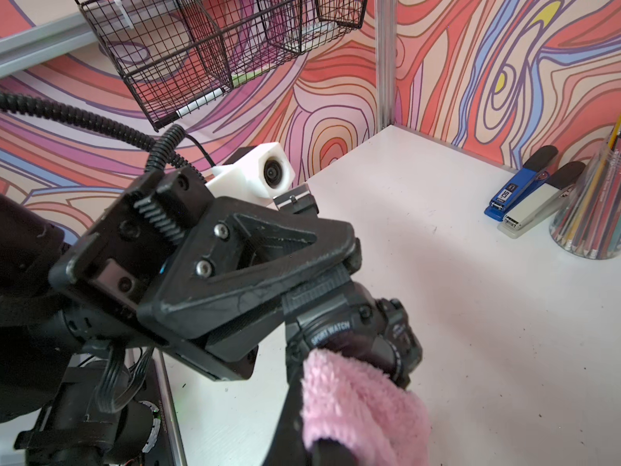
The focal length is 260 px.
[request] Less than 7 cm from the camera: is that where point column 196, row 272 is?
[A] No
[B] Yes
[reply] [A] No
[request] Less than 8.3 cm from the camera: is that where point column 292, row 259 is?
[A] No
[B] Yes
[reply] [A] No
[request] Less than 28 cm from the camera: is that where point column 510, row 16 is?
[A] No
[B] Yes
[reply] [A] No
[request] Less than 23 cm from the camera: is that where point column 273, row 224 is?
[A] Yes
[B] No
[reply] [A] Yes
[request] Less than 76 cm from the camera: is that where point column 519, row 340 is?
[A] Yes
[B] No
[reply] [A] Yes
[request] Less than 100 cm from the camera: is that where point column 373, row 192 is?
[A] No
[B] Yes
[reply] [B] Yes
